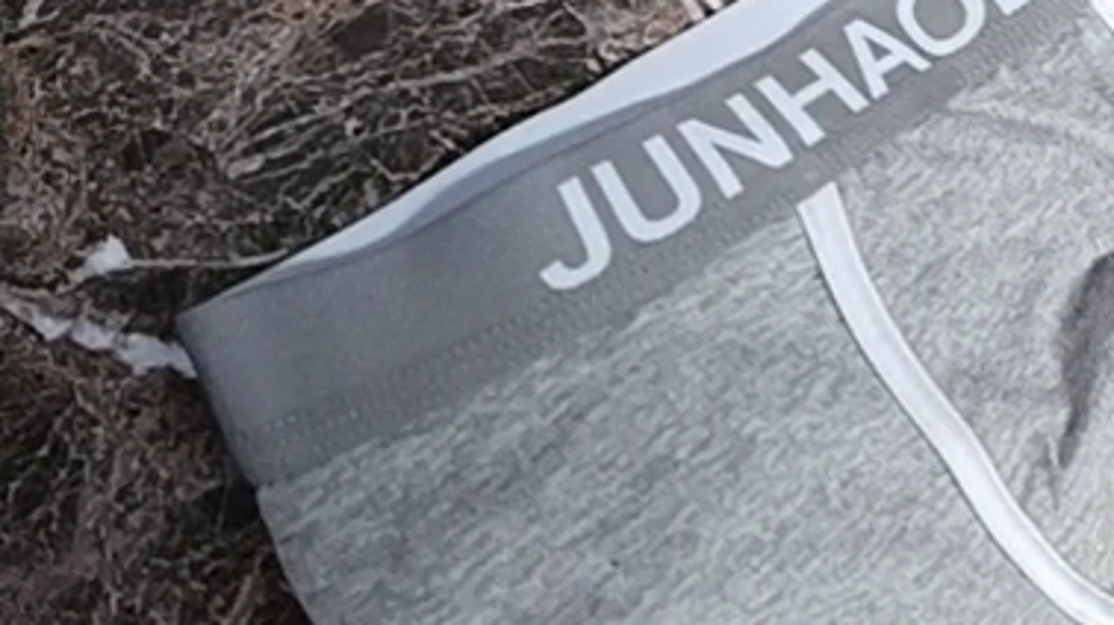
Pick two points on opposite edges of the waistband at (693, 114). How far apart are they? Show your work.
Real span ≈ 4.1 cm
Edge pixels: (653, 50), (763, 225)
Apparent span = sqrt((763 - 653)^2 + (225 - 50)^2) = 207 px
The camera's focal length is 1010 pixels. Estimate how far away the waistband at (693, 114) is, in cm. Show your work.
Depth = focal length * real span / apparent span = 1010 * 4.1 / 207 = 20.0 cm
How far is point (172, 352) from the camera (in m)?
0.171
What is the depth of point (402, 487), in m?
0.173
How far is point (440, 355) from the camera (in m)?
0.175
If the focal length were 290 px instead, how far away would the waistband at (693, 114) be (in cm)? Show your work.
Depth = focal length * real span / apparent span = 290 * 4.1 / 207 = 5.7 cm
